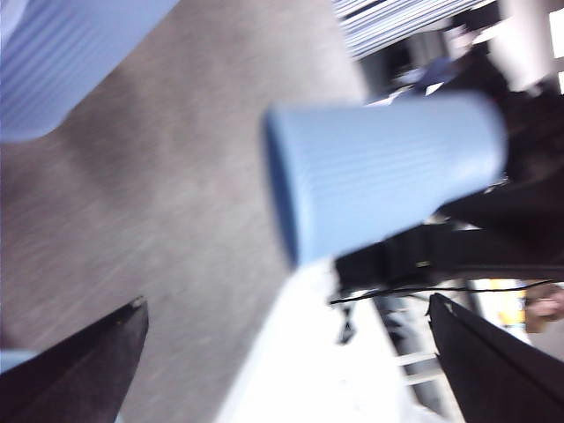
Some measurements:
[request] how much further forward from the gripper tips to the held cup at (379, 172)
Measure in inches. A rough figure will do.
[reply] 1 inch
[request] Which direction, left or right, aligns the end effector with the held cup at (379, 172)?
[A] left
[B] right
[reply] B
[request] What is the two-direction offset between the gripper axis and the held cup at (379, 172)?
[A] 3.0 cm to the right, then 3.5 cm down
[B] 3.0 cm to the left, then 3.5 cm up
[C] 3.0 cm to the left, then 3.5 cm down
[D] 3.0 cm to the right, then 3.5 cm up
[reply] D
